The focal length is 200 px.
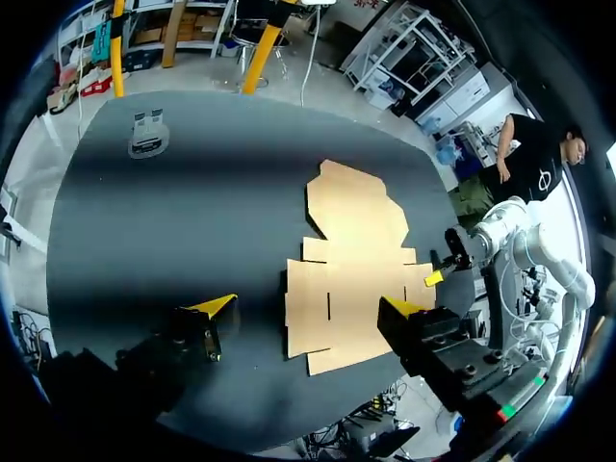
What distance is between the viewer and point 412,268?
423mm

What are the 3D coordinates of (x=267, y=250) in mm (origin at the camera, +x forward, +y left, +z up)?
(289, 62, -36)

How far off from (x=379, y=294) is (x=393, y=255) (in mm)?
97

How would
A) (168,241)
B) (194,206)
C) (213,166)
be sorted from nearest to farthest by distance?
(168,241) < (194,206) < (213,166)

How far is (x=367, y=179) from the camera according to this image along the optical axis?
18.07 inches

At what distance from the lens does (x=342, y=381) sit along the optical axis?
25.7 cm

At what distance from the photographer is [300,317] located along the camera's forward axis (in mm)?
272

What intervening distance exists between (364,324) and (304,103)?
2.047 metres

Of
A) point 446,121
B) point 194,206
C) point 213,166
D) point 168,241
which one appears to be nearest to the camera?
point 168,241

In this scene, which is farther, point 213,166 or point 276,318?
point 213,166

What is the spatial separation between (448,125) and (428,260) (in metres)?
4.546

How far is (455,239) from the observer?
38.7 centimetres

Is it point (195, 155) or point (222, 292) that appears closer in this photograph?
point (222, 292)

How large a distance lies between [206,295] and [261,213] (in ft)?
0.485

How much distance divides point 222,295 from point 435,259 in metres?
0.533

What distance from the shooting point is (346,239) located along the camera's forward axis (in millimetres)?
362

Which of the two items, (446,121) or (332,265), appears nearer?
(332,265)

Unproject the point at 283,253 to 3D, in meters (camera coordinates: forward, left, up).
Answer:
(0.300, 0.039, -0.041)

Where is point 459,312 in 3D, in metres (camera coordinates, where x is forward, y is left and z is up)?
(0.482, -0.485, -0.281)

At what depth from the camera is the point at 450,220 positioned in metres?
0.639

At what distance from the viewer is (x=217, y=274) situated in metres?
0.244

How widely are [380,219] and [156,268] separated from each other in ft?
1.391

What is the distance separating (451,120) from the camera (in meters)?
3.164
